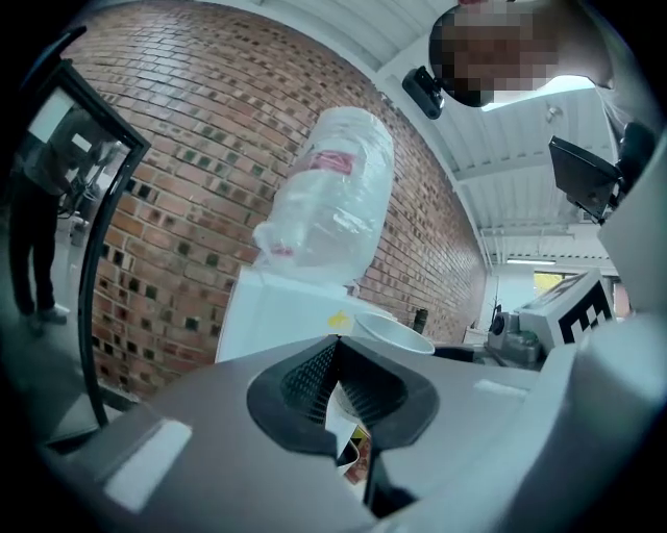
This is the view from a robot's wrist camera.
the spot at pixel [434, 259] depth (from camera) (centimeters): 125.6
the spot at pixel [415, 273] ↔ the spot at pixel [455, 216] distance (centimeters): 124.3
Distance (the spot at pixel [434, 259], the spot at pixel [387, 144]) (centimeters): 123.1
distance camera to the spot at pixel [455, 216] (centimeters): 162.2
